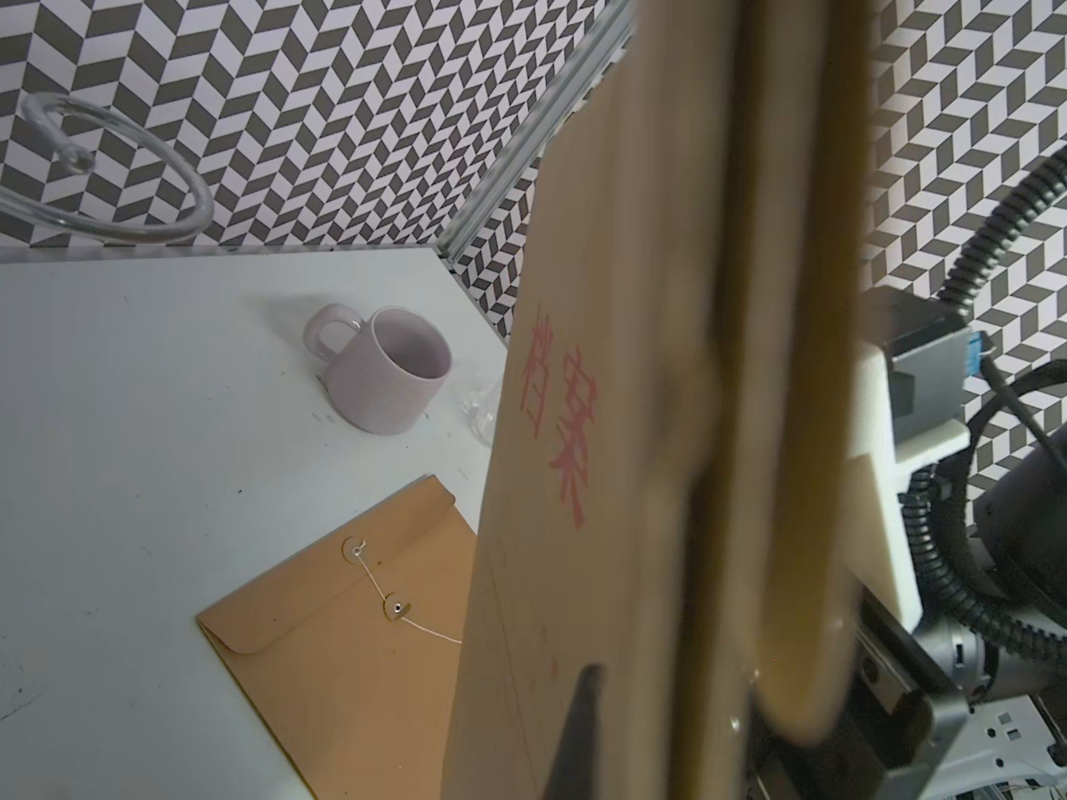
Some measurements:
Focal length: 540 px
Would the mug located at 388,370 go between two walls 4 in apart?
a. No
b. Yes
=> a
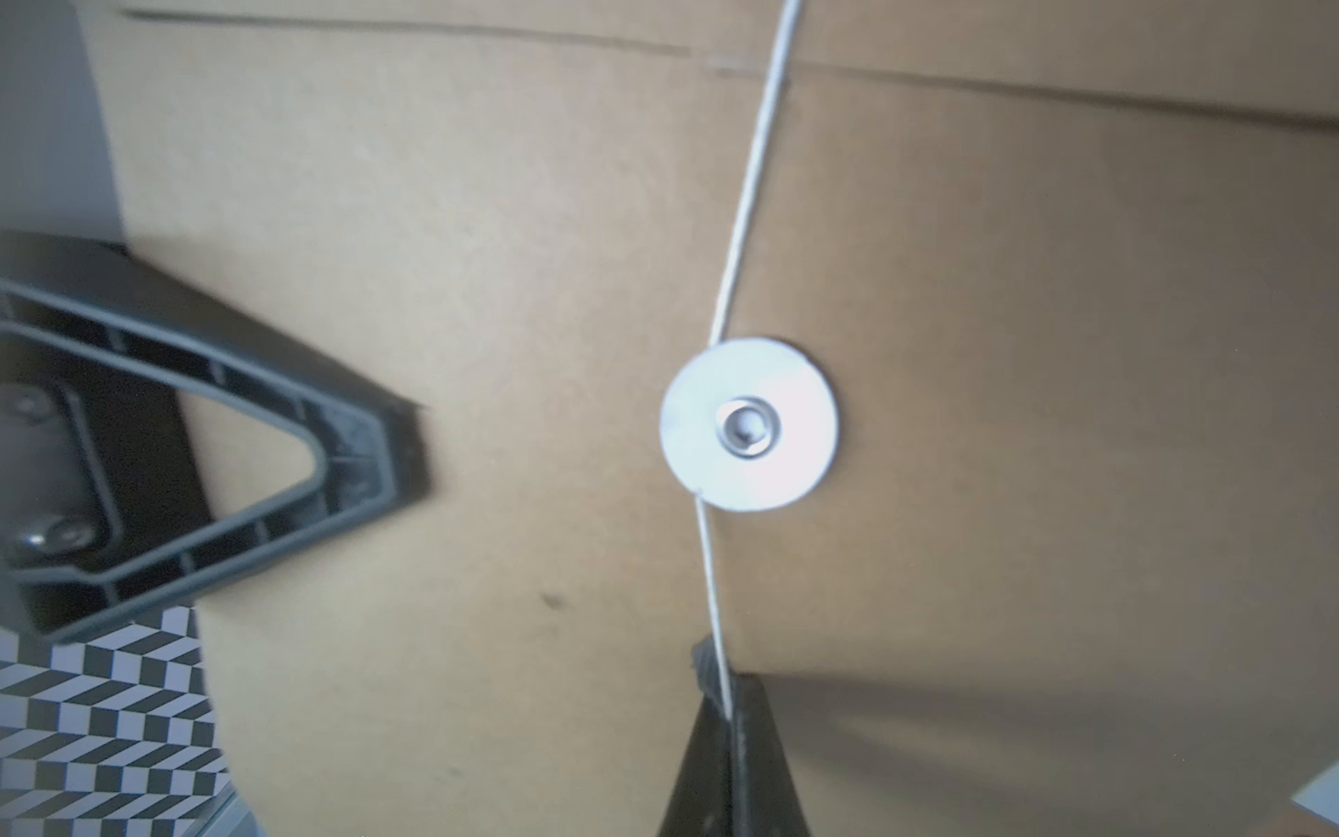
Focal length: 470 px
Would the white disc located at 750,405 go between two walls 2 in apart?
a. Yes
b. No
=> a
